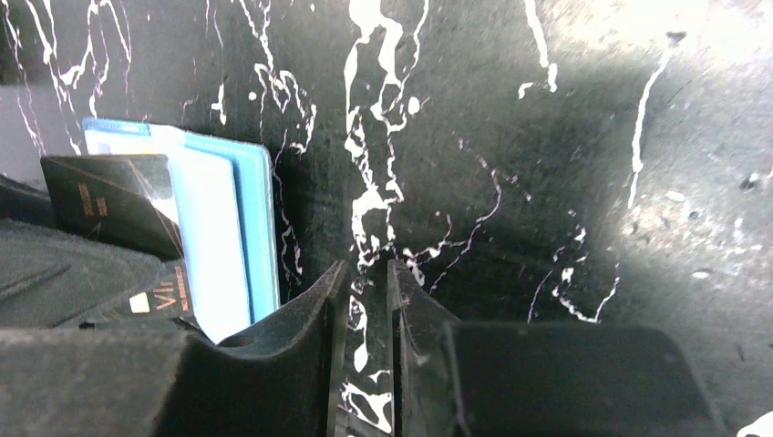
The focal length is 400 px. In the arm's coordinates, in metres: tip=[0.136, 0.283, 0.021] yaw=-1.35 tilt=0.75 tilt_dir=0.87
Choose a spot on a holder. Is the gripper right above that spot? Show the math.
Holder: at (232, 218)
Spot straight below the gripper: (377, 261)
Offset right in the image ≈ -0.058 m
Offset up in the image ≈ 0.014 m
Image right, in the arm's axes = (cos(yaw), sin(yaw)) = (cos(-1.35), sin(-1.35)) = (0.219, -0.976)
Image up, in the arm's axes = (-sin(yaw), cos(yaw)) = (0.976, 0.219)
Move = offset right × image right + offset up × image up = -0.058 × (0.219, -0.976) + 0.014 × (0.976, 0.219) = (0.001, 0.060) m
Goal = tip + move = (0.136, 0.283) + (0.001, 0.060) = (0.137, 0.343) m
Length of the move = √(0.001² + 0.060²) = 0.060 m
Lined up (within 0.02 m)? 0.060 ≥ 0.02, so no
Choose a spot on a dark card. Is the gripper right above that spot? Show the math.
Dark card: at (109, 196)
Spot straight below the gripper: (377, 261)
Offset right in the image ≈ -0.123 m
Offset up in the image ≈ 0.020 m
Image right, in the arm's axes = (cos(yaw), sin(yaw)) = (cos(-1.35), sin(-1.35)) = (0.219, -0.976)
Image up, in the arm's axes = (-sin(yaw), cos(yaw)) = (0.976, 0.219)
Move = offset right × image right + offset up × image up = -0.123 × (0.219, -0.976) + 0.020 × (0.976, 0.219) = (-0.007, 0.124) m
Goal = tip + move = (0.136, 0.283) + (-0.007, 0.124) = (0.129, 0.407) m
Length of the move = √((-0.007)² + 0.124²) = 0.124 m
Lined up (within 0.02 m)? 0.124 ≥ 0.02, so no
